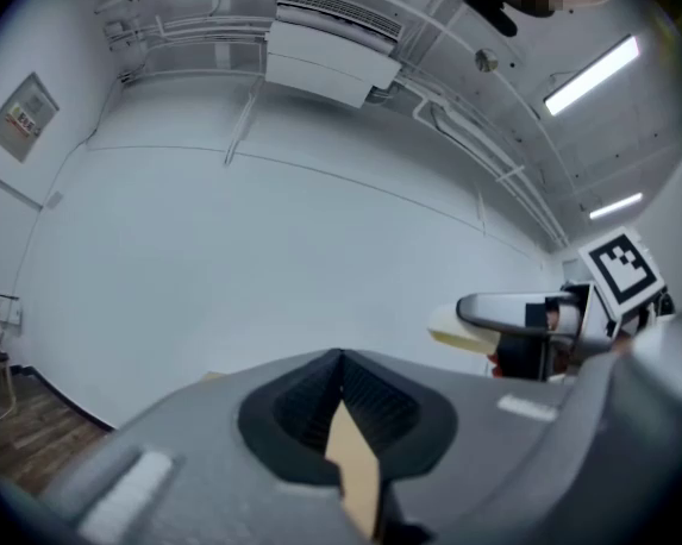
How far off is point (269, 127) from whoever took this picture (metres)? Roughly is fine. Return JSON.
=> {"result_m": 1.03}
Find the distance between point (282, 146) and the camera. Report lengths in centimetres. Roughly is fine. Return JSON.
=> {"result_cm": 104}
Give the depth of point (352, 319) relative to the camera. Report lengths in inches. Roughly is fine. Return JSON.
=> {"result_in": 41}
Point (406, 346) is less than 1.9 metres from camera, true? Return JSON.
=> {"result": true}
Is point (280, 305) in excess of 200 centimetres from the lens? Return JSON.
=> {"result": false}
